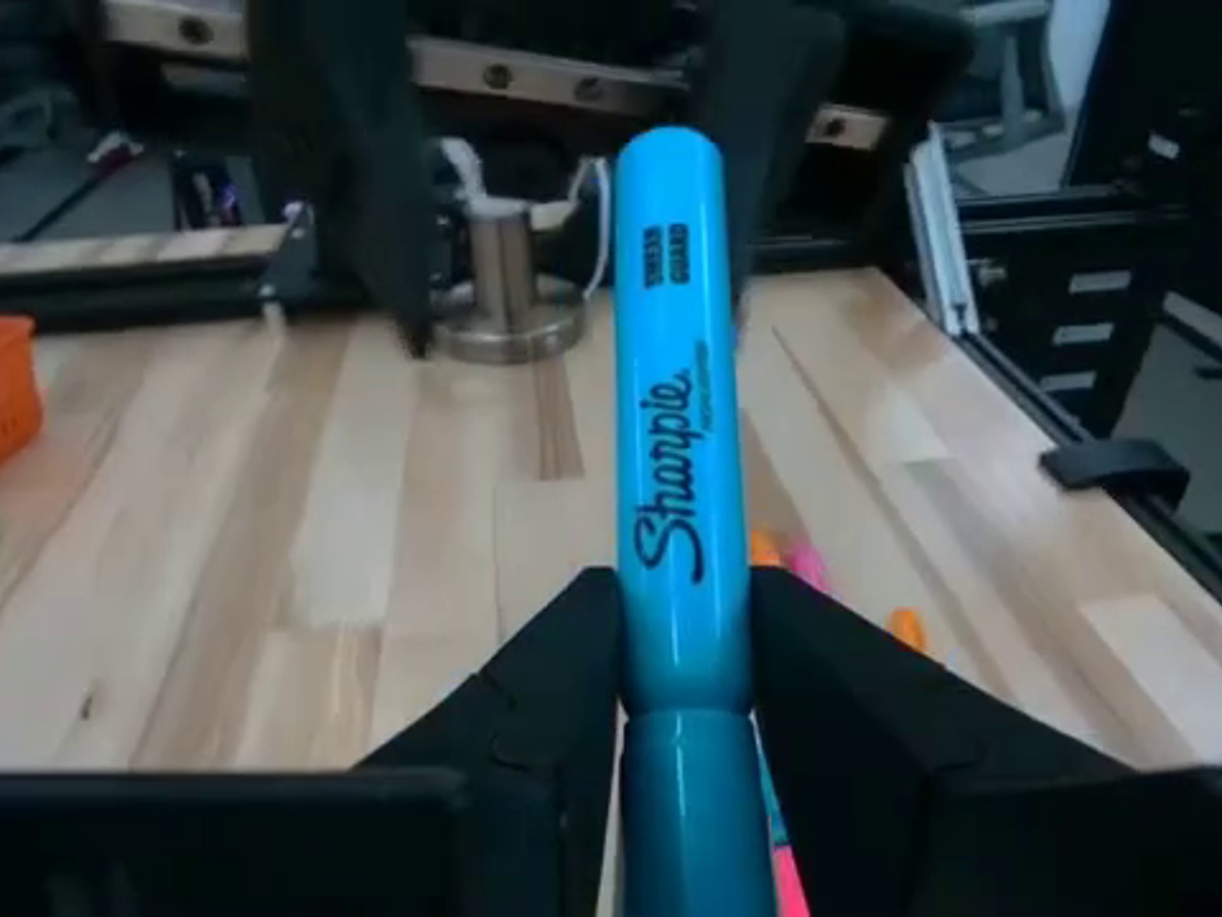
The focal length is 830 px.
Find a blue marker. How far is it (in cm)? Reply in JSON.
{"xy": [696, 816], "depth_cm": 8.8}
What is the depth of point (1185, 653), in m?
0.293
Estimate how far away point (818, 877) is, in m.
0.081
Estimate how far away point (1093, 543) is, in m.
0.343
